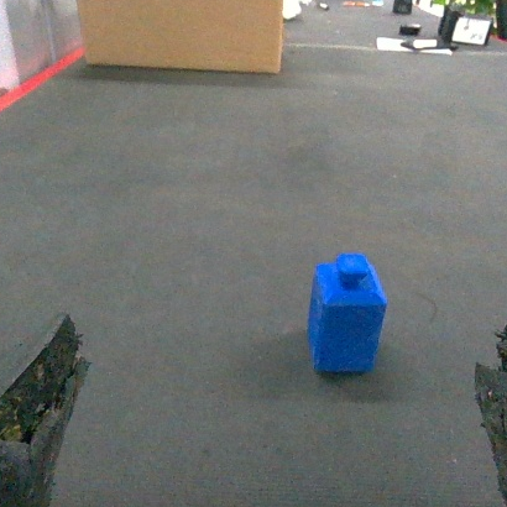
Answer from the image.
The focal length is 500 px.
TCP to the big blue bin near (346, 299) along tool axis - 19.8 centimetres
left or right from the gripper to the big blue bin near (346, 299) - Right
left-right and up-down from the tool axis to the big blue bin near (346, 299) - Right 6.0 centimetres, then down 15.1 centimetres
